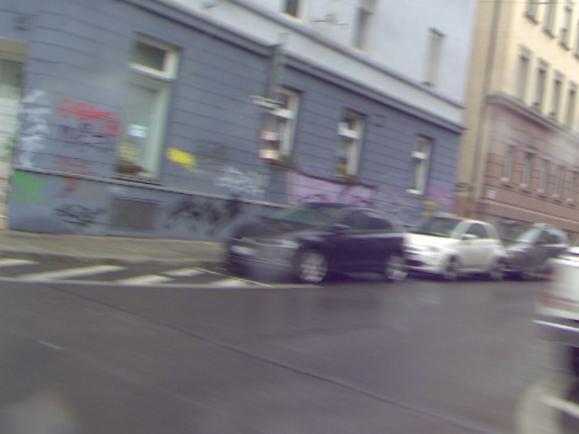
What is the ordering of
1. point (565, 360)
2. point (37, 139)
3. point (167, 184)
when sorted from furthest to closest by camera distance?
point (167, 184) > point (37, 139) > point (565, 360)

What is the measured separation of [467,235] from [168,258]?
314 inches

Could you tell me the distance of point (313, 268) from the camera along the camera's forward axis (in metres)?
12.5

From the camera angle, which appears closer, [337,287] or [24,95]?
[337,287]

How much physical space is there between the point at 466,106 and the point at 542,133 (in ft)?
22.4

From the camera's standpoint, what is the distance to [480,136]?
26551 mm

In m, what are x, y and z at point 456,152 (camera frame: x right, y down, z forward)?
(5.76, -2.16, 23.83)

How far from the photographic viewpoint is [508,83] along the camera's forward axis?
26.3m

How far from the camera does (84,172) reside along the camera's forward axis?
14117 mm

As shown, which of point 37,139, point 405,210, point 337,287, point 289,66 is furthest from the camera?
point 405,210

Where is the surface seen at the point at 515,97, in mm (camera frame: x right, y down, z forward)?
(9031, -4626, 27139)

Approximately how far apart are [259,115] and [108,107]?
12.5 feet

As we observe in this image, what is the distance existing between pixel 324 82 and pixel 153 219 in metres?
5.92

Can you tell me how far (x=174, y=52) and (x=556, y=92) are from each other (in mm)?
20588

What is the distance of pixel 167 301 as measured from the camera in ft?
30.7

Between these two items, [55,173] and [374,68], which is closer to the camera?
[55,173]

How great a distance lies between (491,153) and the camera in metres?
26.2

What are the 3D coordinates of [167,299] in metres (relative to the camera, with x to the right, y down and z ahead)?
(-1.49, 1.01, 9.45)

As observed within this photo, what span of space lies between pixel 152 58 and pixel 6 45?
2.59 m

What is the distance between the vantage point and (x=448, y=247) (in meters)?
15.9

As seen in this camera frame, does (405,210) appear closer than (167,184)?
No

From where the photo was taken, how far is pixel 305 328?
8528mm

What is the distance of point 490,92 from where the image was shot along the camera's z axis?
2643 centimetres
